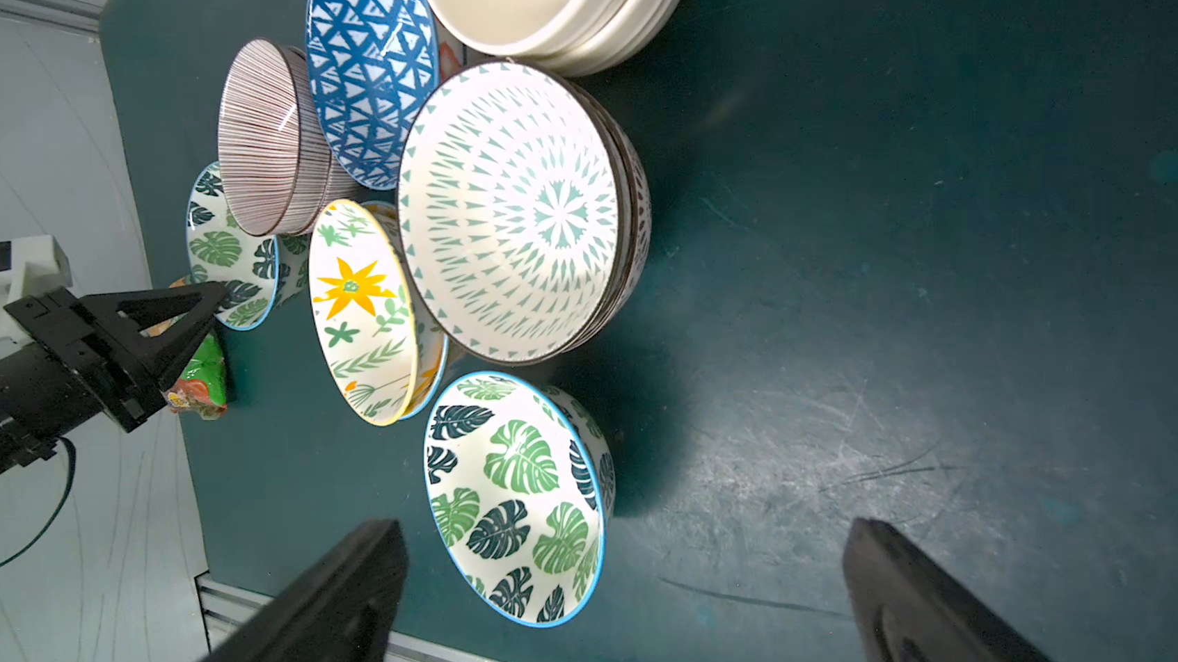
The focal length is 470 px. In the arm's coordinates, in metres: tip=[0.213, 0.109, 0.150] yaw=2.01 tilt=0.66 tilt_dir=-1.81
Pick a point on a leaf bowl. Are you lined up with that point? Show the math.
Leaf bowl: pixel (518, 462)
Spot straight below the gripper: (771, 383)
Offset right in the picture: about -0.138 m
Offset up in the picture: about -0.060 m
Picture right, in the arm's axes = (cos(yaw), sin(yaw)) = (cos(2.01), sin(2.01)) = (-0.425, 0.905)
Picture up, in the arm's axes = (-sin(yaw), cos(yaw)) = (-0.905, -0.425)
Move = offset right * picture right + offset up * picture up = -0.138 * (-0.425, 0.905) + (-0.060) * (-0.905, -0.425) = (0.113, -0.099) m
New position = tip + move = (0.213, 0.109) + (0.113, -0.099) = (0.326, 0.010) m
Length of the move = sqrt(0.113^2 + (-0.099)^2) = 0.150 m
Lined up (within 0.02 m)? 0.150 >= 0.02, so no
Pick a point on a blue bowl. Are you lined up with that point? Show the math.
Blue bowl: pixel (370, 13)
Spot straight below the gripper: (771, 383)
Offset right in the picture: about -0.219 m
Offset up in the picture: about 0.183 m
Picture right, in the arm's axes = (cos(yaw), sin(yaw)) = (cos(2.01), sin(2.01)) = (-0.425, 0.905)
Picture up, in the arm's axes = (-sin(yaw), cos(yaw)) = (-0.905, -0.425)
Move = offset right * picture right + offset up * picture up = -0.219 * (-0.425, 0.905) + 0.183 * (-0.905, -0.425) = (-0.073, -0.276) m
New position = tip + move = (0.213, 0.109) + (-0.073, -0.276) = (0.140, -0.167) m
Length of the move = sqrt((-0.073)^2 + (-0.276)^2) = 0.285 m
Lined up (within 0.02 m)? 0.285 >= 0.02, so no
